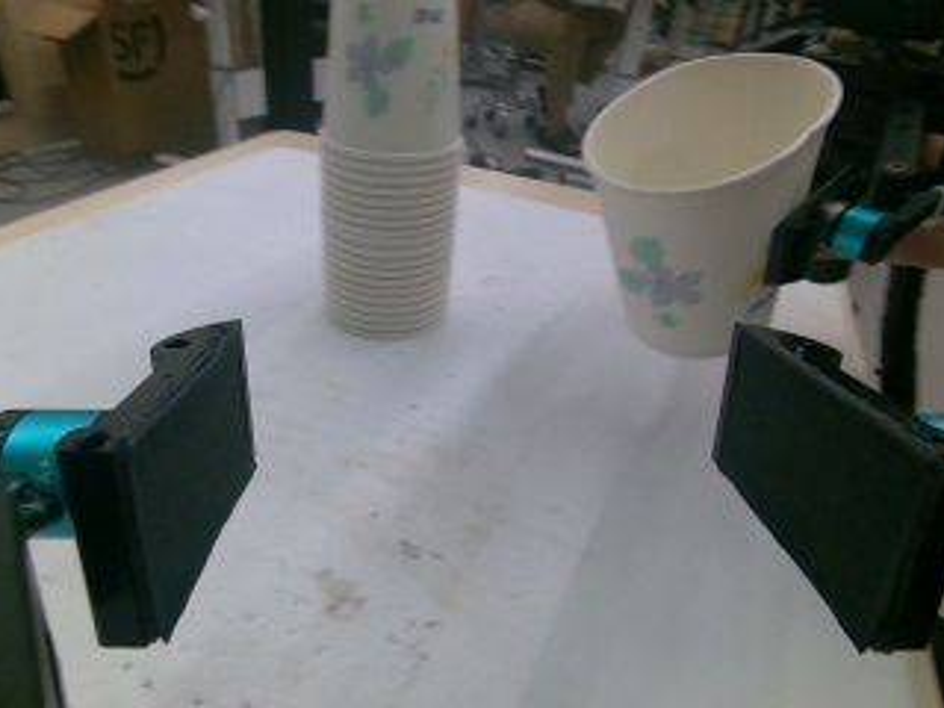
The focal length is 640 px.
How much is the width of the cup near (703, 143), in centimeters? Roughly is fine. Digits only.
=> 6
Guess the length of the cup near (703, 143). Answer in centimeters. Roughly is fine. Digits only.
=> 10
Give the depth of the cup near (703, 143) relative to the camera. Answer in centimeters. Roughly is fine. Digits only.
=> 22
